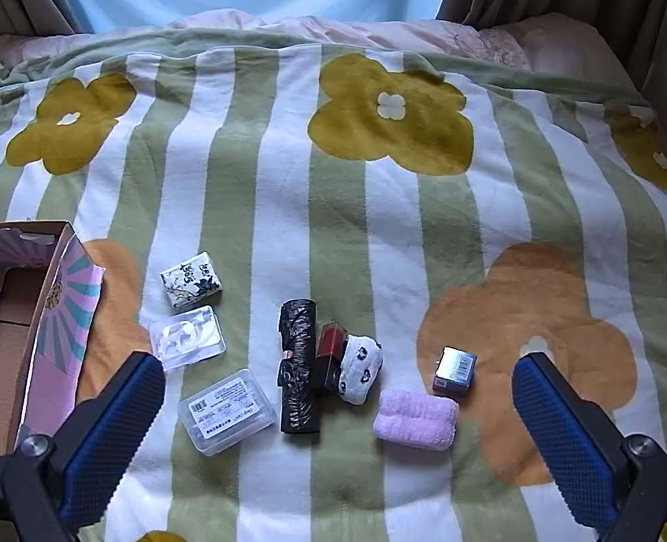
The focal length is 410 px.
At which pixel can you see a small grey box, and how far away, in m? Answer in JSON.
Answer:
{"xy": [454, 371], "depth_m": 0.384}

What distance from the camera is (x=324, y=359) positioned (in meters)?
0.388

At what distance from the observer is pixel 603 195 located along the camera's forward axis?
0.460 meters

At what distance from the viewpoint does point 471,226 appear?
17.92 inches

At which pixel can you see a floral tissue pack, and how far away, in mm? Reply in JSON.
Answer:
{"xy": [193, 279], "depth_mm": 448}

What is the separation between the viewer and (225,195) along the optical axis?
497mm

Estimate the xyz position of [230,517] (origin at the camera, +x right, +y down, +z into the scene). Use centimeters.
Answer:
(-9.8, 24.2, 34.2)

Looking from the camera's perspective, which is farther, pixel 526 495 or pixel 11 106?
pixel 11 106

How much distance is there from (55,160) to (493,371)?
65.3 centimetres

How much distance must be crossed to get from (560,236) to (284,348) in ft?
1.123

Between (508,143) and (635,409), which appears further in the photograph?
(508,143)

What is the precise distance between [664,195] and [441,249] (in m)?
0.394

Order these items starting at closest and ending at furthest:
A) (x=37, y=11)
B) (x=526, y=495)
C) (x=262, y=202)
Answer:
(x=526, y=495)
(x=262, y=202)
(x=37, y=11)

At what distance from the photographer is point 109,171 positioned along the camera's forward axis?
20.05 inches

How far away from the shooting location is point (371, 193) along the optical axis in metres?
0.482

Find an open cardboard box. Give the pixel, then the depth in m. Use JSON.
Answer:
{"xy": [1, 352], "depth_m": 0.391}

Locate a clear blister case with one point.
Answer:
(189,339)

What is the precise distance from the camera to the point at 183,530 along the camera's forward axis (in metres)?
0.333

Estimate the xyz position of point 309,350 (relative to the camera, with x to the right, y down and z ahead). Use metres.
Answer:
(-0.022, 0.076, 0.393)

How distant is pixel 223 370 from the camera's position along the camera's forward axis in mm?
415

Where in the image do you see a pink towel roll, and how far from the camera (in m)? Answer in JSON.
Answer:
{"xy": [417, 418], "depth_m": 0.368}

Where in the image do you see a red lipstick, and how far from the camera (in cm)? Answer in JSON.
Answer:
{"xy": [331, 349], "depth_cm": 39.2}

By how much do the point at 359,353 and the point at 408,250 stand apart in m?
0.136
